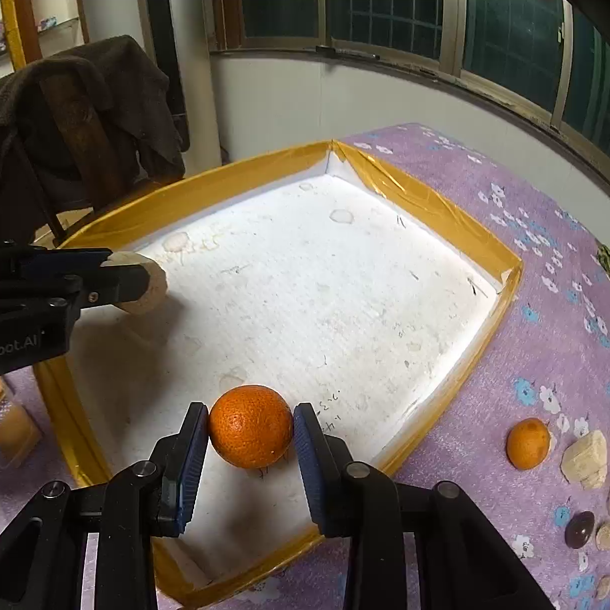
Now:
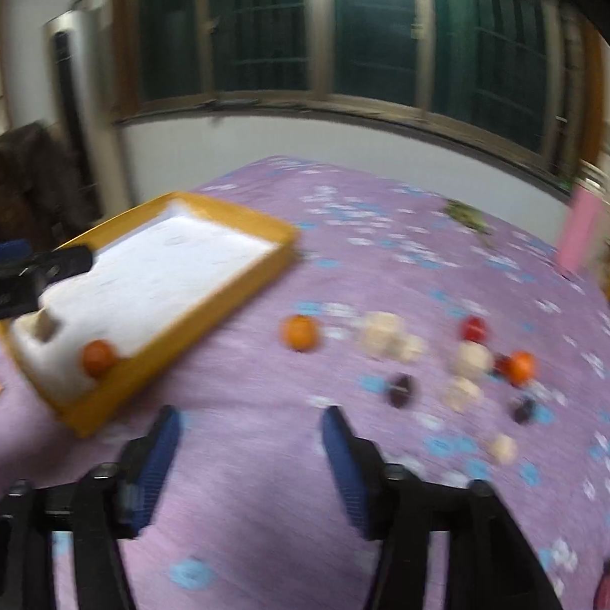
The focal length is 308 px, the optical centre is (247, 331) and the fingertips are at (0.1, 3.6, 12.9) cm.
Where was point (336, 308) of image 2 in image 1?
[548, 397]
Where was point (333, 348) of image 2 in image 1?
[543, 463]
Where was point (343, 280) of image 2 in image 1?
[550, 351]
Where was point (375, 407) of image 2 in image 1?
[556, 547]
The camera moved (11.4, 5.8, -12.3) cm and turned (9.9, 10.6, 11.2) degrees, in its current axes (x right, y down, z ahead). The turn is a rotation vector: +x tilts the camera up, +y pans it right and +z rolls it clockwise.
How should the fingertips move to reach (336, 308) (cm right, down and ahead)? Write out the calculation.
Match in image 1: (548, 397)
Lens distortion: too large to triangulate
Estimated depth: about 29.9 cm
Right of the camera: about 8.9 cm
Down from the camera: about -2.3 cm
From the fingertips = (right, down, depth) - fingertips = (8.9, -2.3, 29.9) - (0.1, 3.6, 12.9) = (8.8, -5.9, 17.0) cm
If I closed now, would that point be between the fingertips? no
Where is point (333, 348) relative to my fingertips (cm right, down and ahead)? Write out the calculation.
Match in image 1: (543, 463)
Lens distortion: too large to triangulate
Estimated depth: about 26.4 cm
Right of the camera: about 7.6 cm
Down from the camera: about 1.4 cm
From the fingertips = (right, down, depth) - fingertips = (7.6, 1.4, 26.4) - (0.1, 3.6, 12.9) = (7.5, -2.2, 13.5) cm
If I closed now, would that point be between the fingertips? no
